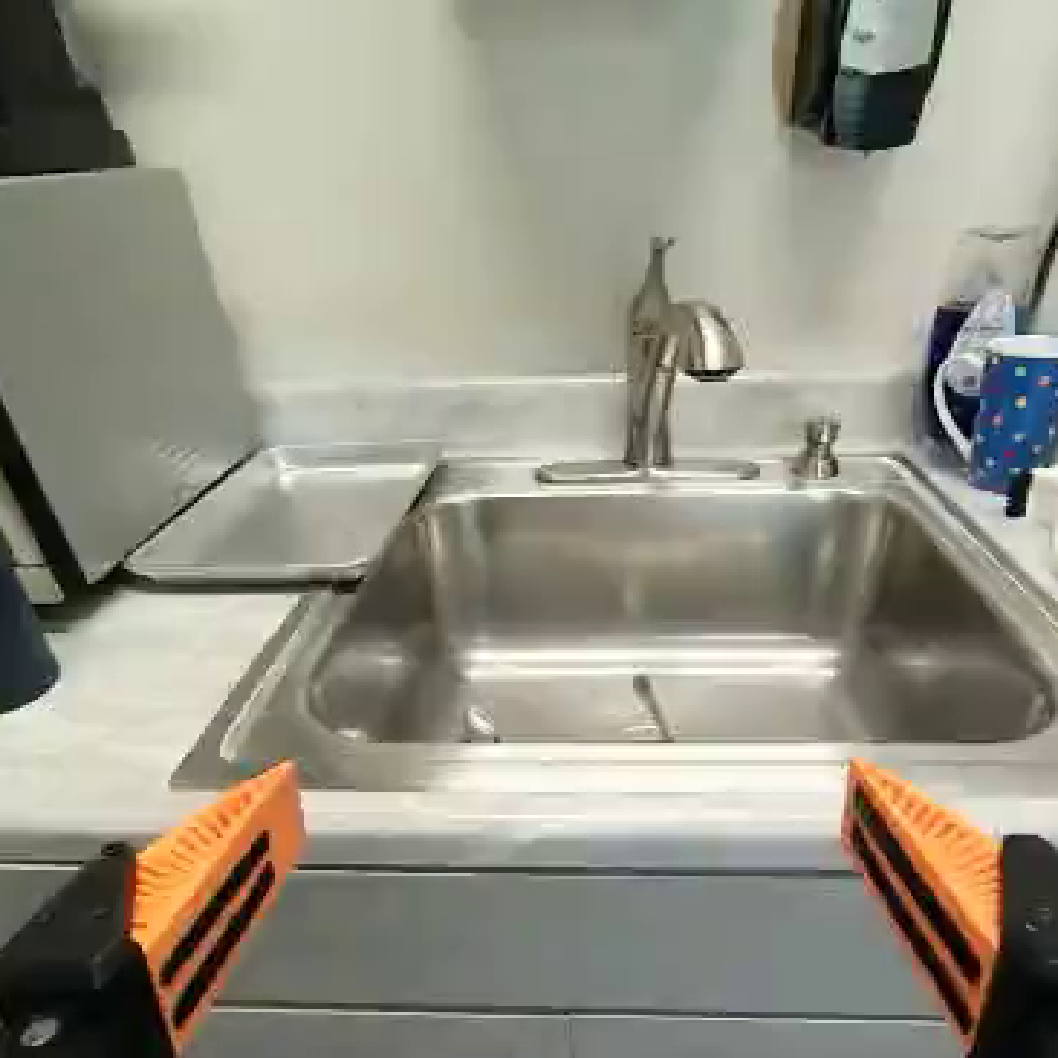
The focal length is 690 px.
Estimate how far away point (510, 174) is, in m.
0.740
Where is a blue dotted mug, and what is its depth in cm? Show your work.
Pixel: (1033, 377)
Opposite edges: (1021, 471), (1042, 337)
Apparent size = √((1042 − 1021)² + (471 − 337)²) = 136 px
Actual size ≈ 12.7 cm
Distance = focal length × actual size / apparent size = 690 × 12.7 / 136 = 64.4 cm
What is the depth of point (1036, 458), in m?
0.683
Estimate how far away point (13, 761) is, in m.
0.446
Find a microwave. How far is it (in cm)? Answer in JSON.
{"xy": [24, 328], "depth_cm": 49.8}
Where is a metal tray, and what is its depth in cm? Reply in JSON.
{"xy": [299, 515], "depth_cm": 73.8}
